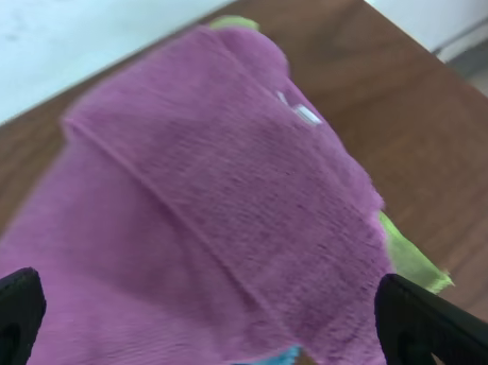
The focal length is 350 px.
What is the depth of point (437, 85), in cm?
25.7
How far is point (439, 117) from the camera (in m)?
0.246
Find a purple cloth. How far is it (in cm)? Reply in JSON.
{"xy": [196, 232], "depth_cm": 15.1}
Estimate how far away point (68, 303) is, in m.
0.166
